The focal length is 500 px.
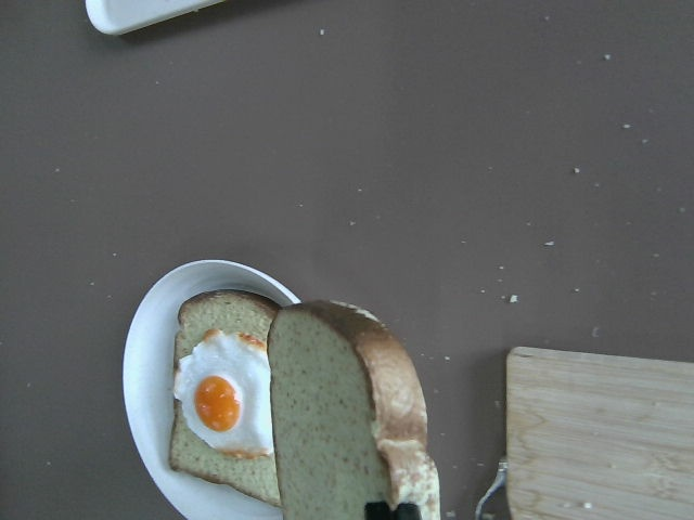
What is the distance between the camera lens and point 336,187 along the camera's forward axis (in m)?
0.333

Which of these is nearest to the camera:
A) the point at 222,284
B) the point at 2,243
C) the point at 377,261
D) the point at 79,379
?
the point at 377,261

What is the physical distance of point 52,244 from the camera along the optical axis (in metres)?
0.480

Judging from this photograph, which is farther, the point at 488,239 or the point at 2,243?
the point at 2,243

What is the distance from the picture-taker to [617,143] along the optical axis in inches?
10.06

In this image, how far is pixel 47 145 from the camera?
47.7cm

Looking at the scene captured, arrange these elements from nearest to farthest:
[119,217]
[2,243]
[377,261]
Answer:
[377,261] < [119,217] < [2,243]

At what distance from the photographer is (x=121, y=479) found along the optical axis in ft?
1.482

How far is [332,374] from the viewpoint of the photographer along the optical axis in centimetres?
14.7

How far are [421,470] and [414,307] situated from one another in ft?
0.624

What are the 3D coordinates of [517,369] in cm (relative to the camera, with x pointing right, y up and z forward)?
(9.0, -5.9, 26.7)

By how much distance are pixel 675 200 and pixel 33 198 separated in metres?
0.531

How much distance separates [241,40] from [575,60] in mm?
226

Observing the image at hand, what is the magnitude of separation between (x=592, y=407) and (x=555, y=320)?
4.8cm

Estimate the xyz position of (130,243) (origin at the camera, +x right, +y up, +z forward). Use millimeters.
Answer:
(-186, 13, 429)

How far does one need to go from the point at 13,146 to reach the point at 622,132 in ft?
1.769

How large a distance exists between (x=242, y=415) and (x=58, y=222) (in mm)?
282

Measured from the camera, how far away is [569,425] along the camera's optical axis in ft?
0.838

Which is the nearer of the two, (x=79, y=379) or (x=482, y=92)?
(x=482, y=92)

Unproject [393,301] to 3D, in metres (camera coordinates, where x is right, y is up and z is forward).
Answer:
(0.028, -0.028, 0.319)

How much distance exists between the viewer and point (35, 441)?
0.513 metres

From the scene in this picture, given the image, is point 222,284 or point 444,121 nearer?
point 444,121

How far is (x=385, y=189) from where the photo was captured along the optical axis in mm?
317
